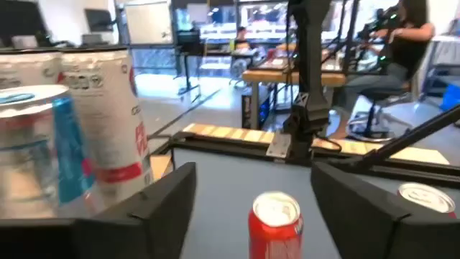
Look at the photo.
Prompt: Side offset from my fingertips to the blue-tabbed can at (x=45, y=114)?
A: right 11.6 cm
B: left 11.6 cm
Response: B

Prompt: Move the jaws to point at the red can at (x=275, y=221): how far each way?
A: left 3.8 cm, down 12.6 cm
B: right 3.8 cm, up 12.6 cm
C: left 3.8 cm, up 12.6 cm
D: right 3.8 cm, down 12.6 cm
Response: D

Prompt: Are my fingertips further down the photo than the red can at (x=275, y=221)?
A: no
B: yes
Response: A

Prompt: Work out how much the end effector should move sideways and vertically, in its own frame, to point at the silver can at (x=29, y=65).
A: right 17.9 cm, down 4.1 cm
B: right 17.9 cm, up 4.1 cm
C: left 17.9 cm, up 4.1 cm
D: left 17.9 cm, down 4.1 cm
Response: C

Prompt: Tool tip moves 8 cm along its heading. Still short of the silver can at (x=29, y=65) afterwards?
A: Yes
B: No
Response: A

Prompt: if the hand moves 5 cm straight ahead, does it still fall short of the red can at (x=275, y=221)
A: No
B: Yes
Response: B

